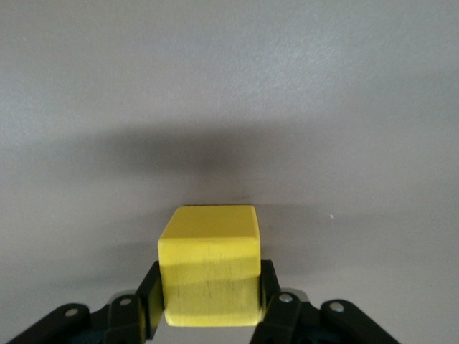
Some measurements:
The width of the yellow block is 5 centimeters.
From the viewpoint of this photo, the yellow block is 13 centimeters away.
